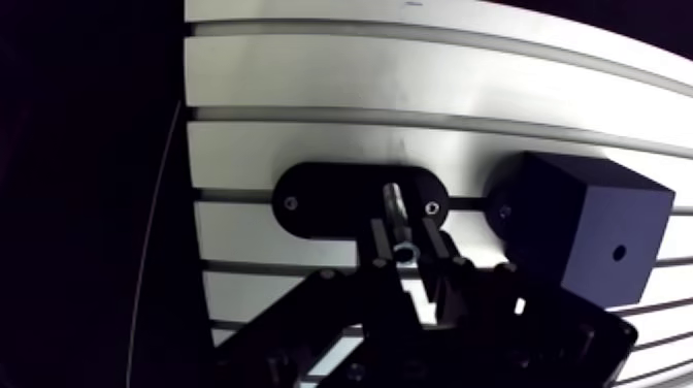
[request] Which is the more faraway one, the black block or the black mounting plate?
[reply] black mounting plate
